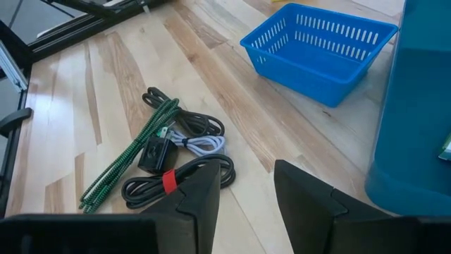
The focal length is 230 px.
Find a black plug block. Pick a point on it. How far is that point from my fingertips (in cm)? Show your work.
Where the fingertips would meet: pixel (248, 167), depth ≈ 10.9 cm
Black plug block: pixel (160, 152), depth ≈ 26.2 cm
Ahead = object depth - fingertip depth = 26.2 - 10.9 = 15.3 cm
Right of the fingertips ≈ -8.6 cm
Down from the fingertips ≈ 0.8 cm
Distance = √(ahead² + right² + down²) = √(15.3² + (-8.6)² + 0.8²) = 17.6 cm
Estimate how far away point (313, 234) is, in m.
0.069
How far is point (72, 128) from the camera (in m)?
0.373
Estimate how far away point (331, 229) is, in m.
0.060
